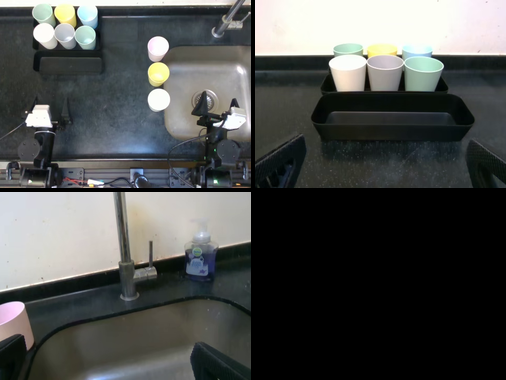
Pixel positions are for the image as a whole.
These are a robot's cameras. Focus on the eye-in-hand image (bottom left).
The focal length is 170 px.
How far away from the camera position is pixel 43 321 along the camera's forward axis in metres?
0.298

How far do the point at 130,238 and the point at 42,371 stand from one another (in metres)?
0.286

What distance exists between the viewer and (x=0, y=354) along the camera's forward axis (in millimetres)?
69

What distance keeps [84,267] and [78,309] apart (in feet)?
0.313

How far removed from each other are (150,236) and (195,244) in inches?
3.46

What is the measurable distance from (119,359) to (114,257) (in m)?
0.204

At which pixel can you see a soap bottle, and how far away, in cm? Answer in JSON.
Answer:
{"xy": [201, 257], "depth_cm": 34.5}

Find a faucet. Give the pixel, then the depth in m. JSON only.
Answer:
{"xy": [122, 244], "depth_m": 0.302}

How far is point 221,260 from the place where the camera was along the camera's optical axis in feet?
1.352

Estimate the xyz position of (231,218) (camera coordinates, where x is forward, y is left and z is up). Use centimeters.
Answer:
(39.1, -22.7, 14.5)

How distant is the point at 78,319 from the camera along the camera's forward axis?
292 millimetres

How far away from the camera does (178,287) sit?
0.346 metres

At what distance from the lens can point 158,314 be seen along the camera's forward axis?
0.312 meters

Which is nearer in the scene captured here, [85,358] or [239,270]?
[85,358]

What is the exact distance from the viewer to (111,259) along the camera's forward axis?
0.369m

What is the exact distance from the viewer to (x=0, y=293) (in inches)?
13.26

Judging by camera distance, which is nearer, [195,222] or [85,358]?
[85,358]

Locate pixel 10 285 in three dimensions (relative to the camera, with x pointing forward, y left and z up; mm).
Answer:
(346, 249, 2)
